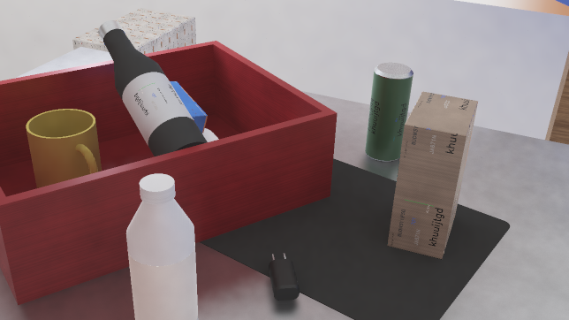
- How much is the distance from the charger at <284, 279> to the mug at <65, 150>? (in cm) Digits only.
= 31.4
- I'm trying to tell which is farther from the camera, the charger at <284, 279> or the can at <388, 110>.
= can
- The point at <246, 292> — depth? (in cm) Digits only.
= 69.4
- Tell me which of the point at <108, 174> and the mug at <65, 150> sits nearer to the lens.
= point at <108, 174>
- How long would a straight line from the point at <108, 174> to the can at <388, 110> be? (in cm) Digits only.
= 41.1
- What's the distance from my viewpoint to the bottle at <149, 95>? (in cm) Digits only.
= 75.0
